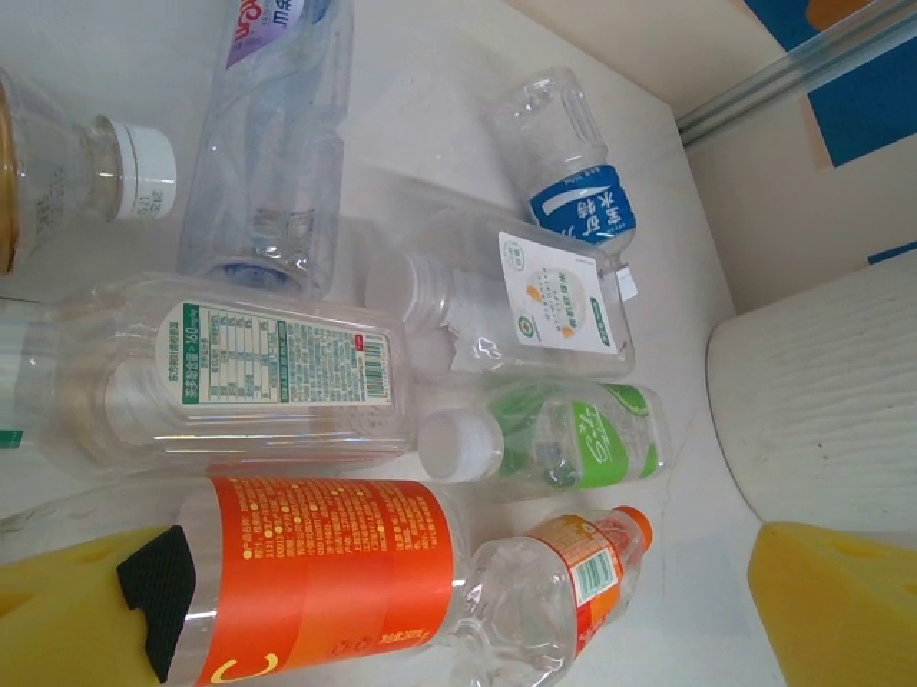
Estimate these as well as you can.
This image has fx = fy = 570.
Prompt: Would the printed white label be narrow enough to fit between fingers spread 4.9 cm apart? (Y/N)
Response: Y.

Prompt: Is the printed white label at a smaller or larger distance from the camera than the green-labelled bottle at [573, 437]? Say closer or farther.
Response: Closer.

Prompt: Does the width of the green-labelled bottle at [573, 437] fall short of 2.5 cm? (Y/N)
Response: N.

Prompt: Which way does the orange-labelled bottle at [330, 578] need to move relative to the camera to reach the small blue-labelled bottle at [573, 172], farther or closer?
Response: Farther.

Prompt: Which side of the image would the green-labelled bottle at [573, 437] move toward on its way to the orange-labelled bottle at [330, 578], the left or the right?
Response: Left.

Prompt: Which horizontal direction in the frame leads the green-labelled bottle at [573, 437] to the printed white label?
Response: Left.

